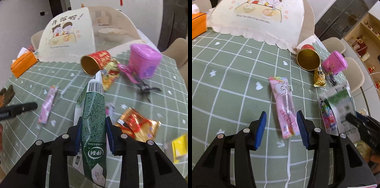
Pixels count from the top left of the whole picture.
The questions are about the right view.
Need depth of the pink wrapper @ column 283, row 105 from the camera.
It's about 15.6 cm away.
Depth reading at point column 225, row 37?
That's 17.1 cm.
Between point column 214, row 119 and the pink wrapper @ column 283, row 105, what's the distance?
My estimate is 12.2 cm.
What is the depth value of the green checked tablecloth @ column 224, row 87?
Its depth is about 13.0 cm.
